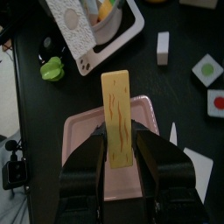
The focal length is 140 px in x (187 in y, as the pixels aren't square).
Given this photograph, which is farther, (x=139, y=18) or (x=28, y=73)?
(x=28, y=73)

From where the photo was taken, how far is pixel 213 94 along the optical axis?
8.38 inches

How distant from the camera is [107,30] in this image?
267 millimetres

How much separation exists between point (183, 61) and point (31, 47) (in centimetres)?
43.4

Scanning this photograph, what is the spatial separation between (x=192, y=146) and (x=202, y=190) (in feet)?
0.16

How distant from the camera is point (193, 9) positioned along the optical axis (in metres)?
0.27

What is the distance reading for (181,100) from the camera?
241 millimetres

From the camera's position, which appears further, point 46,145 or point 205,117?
point 46,145

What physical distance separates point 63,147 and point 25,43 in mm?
323

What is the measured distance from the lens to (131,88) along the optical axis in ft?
0.92

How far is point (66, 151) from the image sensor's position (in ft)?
0.99

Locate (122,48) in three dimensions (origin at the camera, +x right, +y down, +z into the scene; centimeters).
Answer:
(2.4, -10.2, 29.2)

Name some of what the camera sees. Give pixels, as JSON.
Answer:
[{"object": "yellow block", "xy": [116, 117]}]

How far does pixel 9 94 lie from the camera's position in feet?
4.62

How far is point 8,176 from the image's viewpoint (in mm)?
310

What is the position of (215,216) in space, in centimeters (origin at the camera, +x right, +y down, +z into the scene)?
(14.8, 11.1, 19.4)

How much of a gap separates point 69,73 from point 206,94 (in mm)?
297
